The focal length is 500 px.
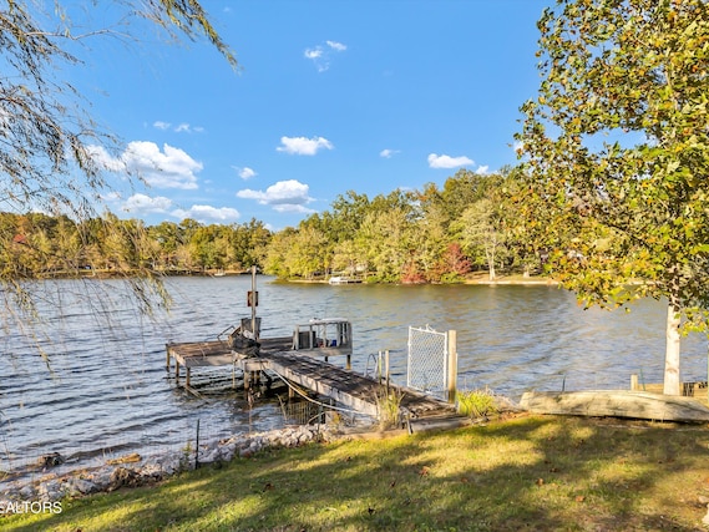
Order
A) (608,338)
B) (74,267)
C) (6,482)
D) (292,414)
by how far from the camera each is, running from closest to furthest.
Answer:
(74,267), (6,482), (292,414), (608,338)

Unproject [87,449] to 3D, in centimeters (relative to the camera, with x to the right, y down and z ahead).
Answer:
(-664, 456, 1247)

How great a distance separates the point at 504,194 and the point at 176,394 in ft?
46.6

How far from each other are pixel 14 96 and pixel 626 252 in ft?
29.5

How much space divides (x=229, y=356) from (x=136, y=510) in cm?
1391

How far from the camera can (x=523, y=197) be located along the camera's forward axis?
9.94 metres

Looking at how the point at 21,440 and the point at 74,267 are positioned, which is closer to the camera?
the point at 74,267

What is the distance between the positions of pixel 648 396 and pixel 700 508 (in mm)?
4395

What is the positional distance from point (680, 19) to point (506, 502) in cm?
819

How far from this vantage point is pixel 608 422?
8981 millimetres

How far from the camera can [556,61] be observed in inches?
395

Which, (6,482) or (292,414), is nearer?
(6,482)

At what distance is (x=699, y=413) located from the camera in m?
8.72

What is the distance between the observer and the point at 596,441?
25.9 ft

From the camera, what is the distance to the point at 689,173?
5974 millimetres

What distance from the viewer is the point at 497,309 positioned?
41321mm

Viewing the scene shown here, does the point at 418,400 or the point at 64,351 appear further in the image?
the point at 418,400

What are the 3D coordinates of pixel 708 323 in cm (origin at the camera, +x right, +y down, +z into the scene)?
(489, 79, 702)

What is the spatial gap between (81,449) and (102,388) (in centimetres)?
644

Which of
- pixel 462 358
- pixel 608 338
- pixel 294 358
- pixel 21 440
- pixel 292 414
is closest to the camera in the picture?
pixel 21 440

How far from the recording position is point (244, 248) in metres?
12.2

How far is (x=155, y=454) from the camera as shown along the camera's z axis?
11.7 metres

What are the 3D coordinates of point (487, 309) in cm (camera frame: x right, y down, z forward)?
(1094, 358, 4150)
